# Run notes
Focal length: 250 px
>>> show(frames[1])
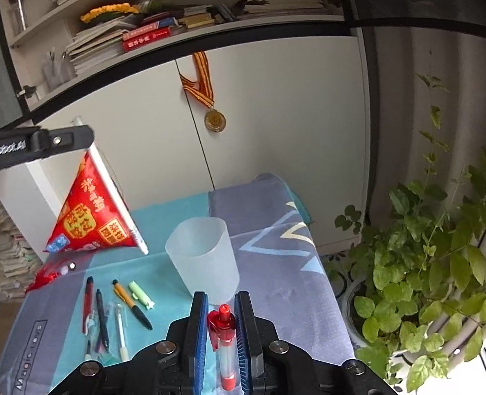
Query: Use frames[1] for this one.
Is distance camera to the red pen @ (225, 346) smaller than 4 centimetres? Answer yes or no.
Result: no
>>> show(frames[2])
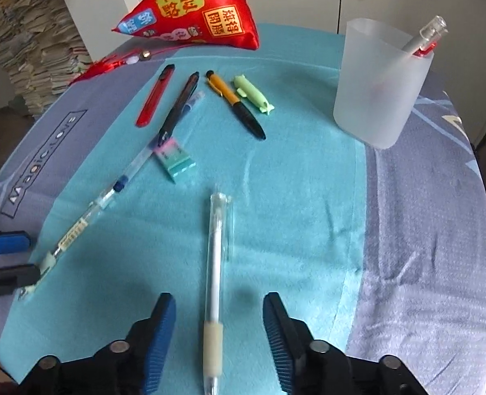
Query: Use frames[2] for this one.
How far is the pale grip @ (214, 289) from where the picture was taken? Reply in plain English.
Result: The pale grip @ (214, 289) appears at a camera distance of 13.4 centimetres.
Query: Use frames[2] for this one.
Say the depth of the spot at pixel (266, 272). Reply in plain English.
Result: From the lens, the spot at pixel (266, 272) is about 14.0 centimetres away.
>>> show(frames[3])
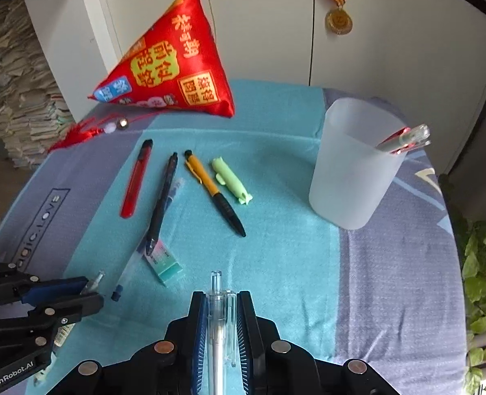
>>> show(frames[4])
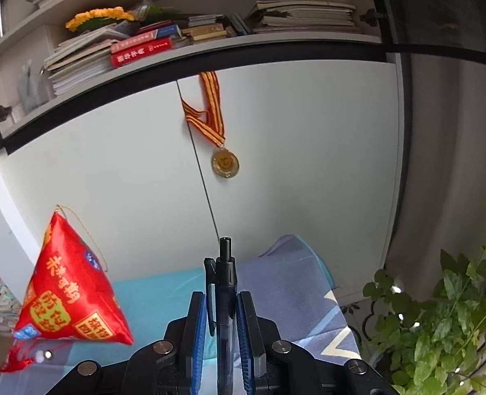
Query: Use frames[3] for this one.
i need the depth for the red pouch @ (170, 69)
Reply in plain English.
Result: Seen from the camera, the red pouch @ (170, 69) lies at a depth of 28.5 centimetres.
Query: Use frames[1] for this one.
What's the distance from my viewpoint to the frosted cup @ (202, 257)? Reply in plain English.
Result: Relative to the camera, the frosted cup @ (202, 257) sits at a depth of 25.2 centimetres.
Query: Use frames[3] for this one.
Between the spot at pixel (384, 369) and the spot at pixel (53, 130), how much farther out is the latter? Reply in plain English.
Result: From the camera, the spot at pixel (53, 130) is more distant than the spot at pixel (384, 369) by 75.7 centimetres.
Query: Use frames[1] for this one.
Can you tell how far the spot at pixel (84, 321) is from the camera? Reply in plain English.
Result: The spot at pixel (84, 321) has a depth from the camera of 29.4 centimetres.
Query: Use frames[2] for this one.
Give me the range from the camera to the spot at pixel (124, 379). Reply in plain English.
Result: Looking through the camera, the spot at pixel (124, 379) is about 5.6 centimetres away.
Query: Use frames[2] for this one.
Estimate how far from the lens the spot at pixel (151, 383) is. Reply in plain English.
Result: The spot at pixel (151, 383) sits 6.1 centimetres from the camera.
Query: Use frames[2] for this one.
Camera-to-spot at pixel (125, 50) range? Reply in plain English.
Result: The distance from the camera to the spot at pixel (125, 50) is 36.5 centimetres.
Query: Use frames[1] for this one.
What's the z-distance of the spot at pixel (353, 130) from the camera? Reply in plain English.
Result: The scene depth at the spot at pixel (353, 130) is 72.2 centimetres.
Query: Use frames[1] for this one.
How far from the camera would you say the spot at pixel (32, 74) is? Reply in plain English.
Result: The image puts the spot at pixel (32, 74) at a depth of 54.3 centimetres.
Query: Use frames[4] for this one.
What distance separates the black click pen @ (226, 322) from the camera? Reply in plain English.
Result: The z-distance from the camera to the black click pen @ (226, 322) is 10.9 centimetres.
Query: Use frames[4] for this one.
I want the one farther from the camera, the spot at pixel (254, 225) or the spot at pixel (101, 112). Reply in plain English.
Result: Between the spot at pixel (254, 225) and the spot at pixel (101, 112), the more distant from the lens is the spot at pixel (254, 225).
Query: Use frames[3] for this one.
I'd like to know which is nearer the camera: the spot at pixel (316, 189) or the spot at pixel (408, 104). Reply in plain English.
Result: Of the spot at pixel (316, 189) and the spot at pixel (408, 104), nearest the camera position is the spot at pixel (316, 189).
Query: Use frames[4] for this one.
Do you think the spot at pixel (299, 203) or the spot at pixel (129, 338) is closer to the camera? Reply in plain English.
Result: Of the spot at pixel (299, 203) and the spot at pixel (129, 338), nearest the camera position is the spot at pixel (129, 338).
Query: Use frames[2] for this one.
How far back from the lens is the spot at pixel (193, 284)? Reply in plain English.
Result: Along the camera's viewing axis, the spot at pixel (193, 284) is 13.8 centimetres out.
